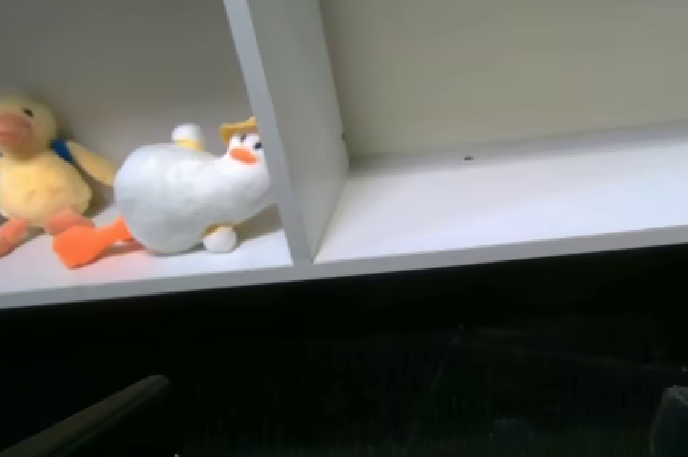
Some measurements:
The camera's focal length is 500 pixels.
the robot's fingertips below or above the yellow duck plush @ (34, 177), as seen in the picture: below
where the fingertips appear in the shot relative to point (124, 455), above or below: above
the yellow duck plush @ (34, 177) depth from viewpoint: 15.6 inches
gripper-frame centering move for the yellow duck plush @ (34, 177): left by 12.3 inches / down by 2.8 inches
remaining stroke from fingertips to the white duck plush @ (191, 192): 8.9 inches
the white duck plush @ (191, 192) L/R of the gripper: left
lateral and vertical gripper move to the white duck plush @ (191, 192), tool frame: left by 6.0 inches / down by 2.2 inches
